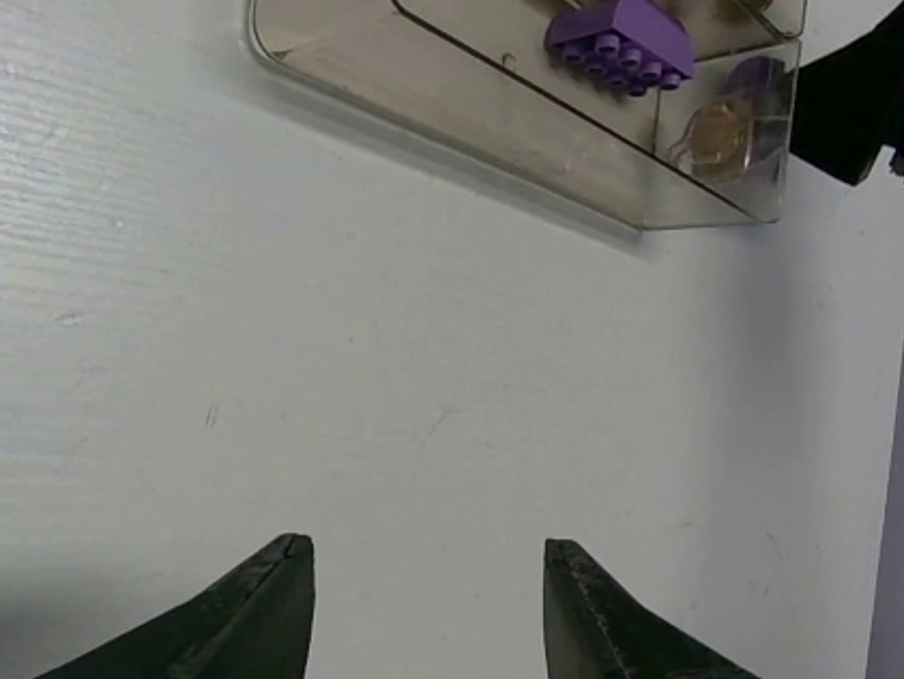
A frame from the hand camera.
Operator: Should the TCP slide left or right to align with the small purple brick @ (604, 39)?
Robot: Right, that's it.
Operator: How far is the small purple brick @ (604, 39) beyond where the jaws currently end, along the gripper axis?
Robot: Estimated 0.255 m.
